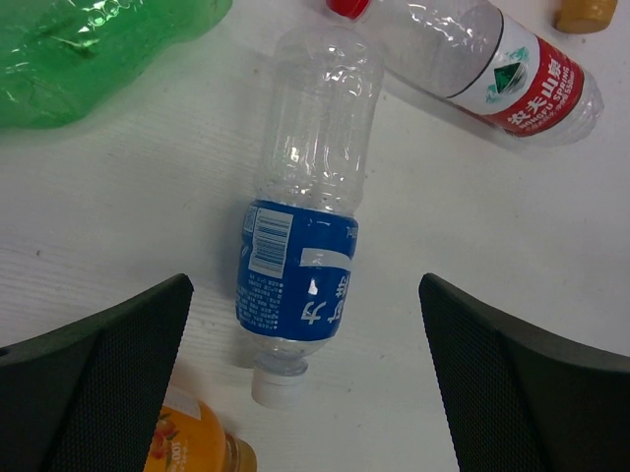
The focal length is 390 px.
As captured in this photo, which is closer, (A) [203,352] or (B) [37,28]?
(B) [37,28]

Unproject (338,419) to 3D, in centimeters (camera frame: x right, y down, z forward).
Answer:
(1.3, 13.5, 28.5)

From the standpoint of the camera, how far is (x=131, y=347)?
0.352ft

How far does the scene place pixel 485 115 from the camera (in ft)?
0.912

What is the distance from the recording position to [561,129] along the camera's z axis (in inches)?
11.22

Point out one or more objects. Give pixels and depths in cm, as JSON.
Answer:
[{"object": "crumpled green bottle", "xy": [89, 49], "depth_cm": 16.6}]

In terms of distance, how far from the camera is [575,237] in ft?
1.252

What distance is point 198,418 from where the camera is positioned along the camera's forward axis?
197 millimetres

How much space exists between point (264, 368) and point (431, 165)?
0.194 metres

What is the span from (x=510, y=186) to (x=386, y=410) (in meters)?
0.218

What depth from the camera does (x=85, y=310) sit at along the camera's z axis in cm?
21.0

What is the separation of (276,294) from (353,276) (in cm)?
9.5

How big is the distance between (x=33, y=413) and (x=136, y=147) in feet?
0.560

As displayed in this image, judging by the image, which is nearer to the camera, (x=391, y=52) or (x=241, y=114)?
(x=241, y=114)

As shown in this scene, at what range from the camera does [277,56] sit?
232mm

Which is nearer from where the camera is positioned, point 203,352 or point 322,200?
point 322,200

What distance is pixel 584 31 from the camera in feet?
1.096

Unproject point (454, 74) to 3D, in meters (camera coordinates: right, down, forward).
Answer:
(0.086, -0.106, 0.246)
